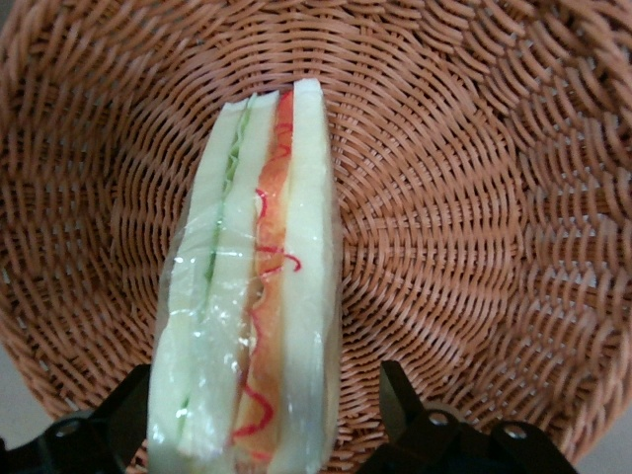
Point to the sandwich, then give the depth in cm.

(x=252, y=295), 11.3 centimeters

